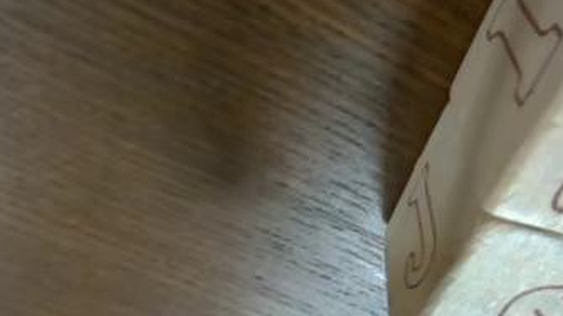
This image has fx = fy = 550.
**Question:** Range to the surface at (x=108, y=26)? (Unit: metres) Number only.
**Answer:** 0.086

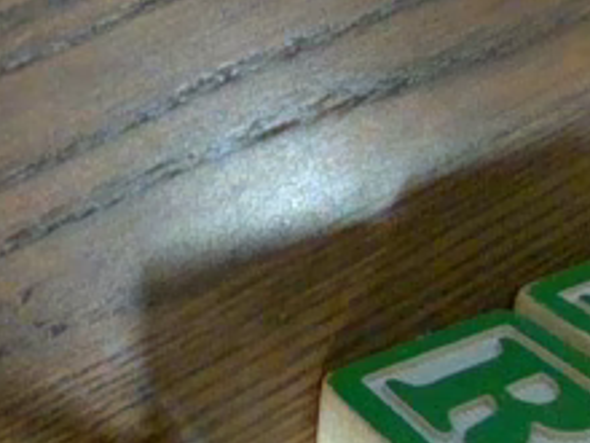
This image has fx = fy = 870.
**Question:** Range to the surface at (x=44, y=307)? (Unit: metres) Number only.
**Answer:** 0.076

